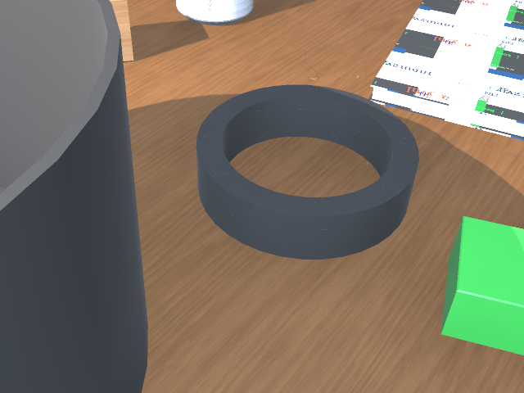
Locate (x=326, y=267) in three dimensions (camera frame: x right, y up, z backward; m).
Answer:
(0.026, -0.029, -0.253)

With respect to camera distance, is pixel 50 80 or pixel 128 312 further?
pixel 50 80

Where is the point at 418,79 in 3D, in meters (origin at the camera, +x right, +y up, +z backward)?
(0.088, 0.065, -0.349)

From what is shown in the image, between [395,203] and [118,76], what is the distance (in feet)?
0.477

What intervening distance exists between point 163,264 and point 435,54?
21.9cm

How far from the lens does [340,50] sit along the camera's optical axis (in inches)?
15.55

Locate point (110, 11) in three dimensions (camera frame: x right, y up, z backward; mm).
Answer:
(-39, 48, -162)

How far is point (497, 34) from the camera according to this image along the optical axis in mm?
396

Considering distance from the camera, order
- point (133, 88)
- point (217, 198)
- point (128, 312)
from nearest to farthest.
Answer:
1. point (128, 312)
2. point (217, 198)
3. point (133, 88)

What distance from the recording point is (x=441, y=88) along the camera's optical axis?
34.3 cm

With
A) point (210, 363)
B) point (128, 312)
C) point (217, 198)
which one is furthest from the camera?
point (217, 198)

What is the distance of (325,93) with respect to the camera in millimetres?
309

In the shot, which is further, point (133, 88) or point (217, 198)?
point (133, 88)

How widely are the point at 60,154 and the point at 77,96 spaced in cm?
10.8

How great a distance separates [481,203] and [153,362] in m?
0.164

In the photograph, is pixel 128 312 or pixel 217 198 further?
pixel 217 198

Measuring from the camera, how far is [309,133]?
0.320 metres

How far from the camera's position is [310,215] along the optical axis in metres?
0.240

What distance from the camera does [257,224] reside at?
0.250 meters

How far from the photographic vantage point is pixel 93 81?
19.8 cm

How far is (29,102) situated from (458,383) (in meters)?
0.188

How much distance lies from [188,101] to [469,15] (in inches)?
8.09

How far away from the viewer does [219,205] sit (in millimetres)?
259
